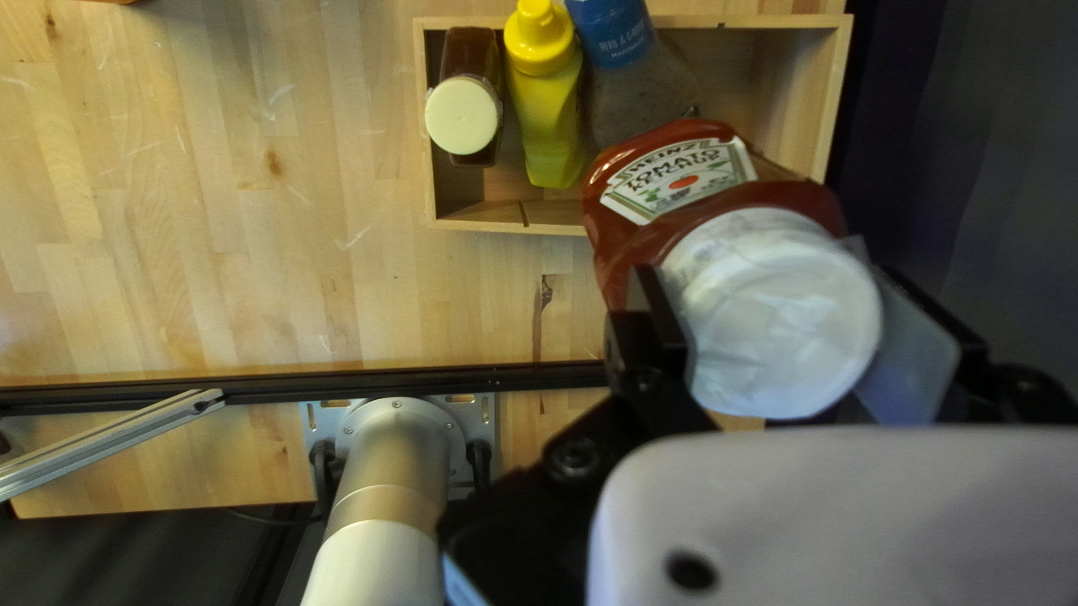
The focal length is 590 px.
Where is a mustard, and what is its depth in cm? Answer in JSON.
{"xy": [544, 55], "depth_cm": 32.1}
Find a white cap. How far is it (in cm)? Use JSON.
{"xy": [776, 295], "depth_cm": 13.6}
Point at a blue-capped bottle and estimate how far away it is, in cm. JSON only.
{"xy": [645, 85], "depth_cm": 37.1}
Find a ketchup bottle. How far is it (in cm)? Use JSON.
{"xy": [702, 211], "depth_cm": 16.1}
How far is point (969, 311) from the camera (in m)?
0.552
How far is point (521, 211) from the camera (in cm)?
46.4
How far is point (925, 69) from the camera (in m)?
0.589
